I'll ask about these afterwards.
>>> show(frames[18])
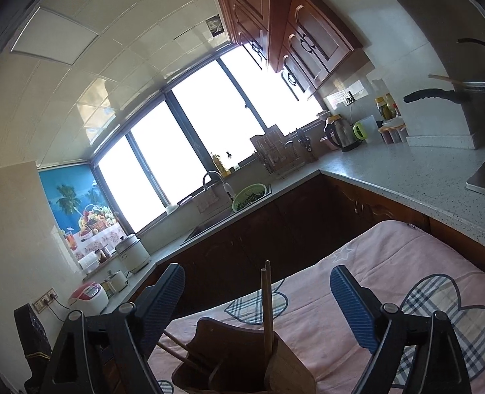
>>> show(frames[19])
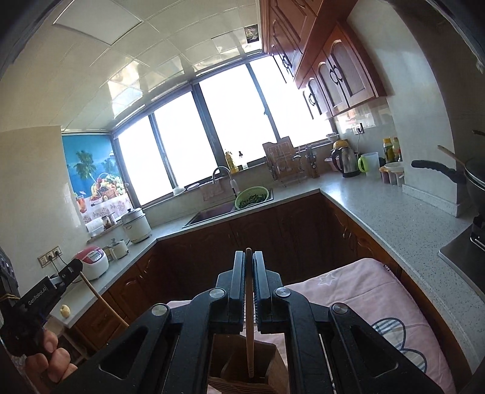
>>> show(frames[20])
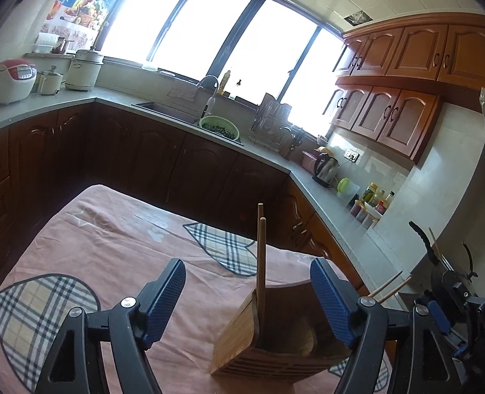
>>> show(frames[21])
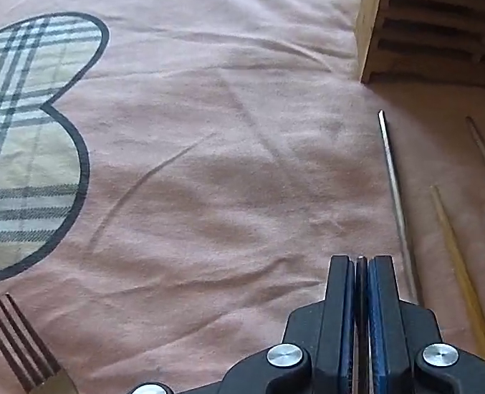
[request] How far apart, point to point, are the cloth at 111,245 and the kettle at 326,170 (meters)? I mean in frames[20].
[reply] They're about 1.60 metres apart.
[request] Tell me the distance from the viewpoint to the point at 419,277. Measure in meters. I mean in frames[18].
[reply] Maybe 0.21 metres.
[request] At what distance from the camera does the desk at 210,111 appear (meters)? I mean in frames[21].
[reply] The desk at 210,111 sits about 0.26 metres away.
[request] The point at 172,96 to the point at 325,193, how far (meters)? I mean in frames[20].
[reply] Around 1.46 metres, point to point.
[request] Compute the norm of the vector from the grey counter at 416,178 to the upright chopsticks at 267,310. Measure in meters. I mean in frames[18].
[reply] roughly 0.51 metres
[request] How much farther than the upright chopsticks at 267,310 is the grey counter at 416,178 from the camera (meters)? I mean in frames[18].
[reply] 0.23 metres.
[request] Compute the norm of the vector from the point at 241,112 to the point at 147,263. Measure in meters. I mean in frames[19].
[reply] Just about 1.62 metres.
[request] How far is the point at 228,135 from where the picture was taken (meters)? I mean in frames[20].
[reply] I'd estimate 1.52 metres.
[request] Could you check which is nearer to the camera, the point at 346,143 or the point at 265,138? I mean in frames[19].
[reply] The point at 346,143.
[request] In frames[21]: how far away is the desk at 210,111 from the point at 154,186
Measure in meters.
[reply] Estimated: 0.06 metres.
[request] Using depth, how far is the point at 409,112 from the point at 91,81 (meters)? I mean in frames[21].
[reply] My estimate is 0.21 metres.
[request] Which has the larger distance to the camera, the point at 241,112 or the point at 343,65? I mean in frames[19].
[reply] The farther one is the point at 241,112.
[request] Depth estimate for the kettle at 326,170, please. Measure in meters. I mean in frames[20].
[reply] The kettle at 326,170 sits about 1.58 metres away.
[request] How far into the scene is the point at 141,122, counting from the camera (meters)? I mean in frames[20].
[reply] 1.12 metres from the camera.
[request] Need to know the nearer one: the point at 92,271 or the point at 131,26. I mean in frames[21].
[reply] The point at 92,271 is closest.
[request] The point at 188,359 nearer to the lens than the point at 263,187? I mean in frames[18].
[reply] Yes.
